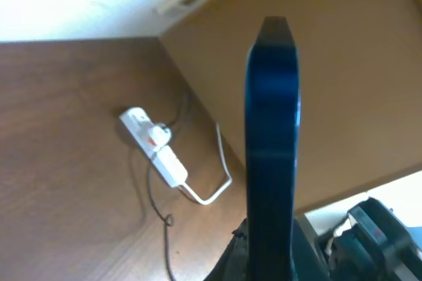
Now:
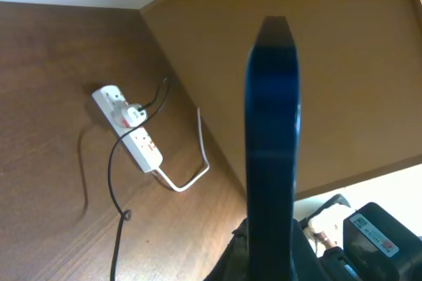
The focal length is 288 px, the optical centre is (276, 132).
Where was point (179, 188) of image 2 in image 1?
[204, 201]
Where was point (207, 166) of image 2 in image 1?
[229, 179]
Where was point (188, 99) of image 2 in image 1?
[207, 116]
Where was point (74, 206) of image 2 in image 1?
[111, 220]
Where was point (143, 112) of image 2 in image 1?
[167, 130]
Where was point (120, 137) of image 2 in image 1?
[147, 155]
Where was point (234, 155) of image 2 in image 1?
hidden
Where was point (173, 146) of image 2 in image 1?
[196, 161]
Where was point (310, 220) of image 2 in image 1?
[334, 230]
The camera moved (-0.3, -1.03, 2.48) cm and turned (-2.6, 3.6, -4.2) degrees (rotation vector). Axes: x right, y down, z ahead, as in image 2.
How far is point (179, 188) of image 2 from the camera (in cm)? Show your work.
Same point in image 1: (204, 201)
Lens distortion: small
With the camera's turn undone = (204, 201) rotated by (2.6, -3.6, 4.2) degrees = (181, 182)
Parallax in y = 182 - 188 = -6 px, too small to triangulate
Estimated depth ≈ 73.1 cm
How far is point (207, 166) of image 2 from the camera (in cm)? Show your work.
Same point in image 1: (229, 179)
Lens distortion: small
With the camera's turn undone = (229, 179) rotated by (2.6, -3.6, 4.2) degrees = (208, 162)
Parallax in y = 162 - 166 = -4 px, too small to triangulate
Estimated depth ≈ 91.3 cm
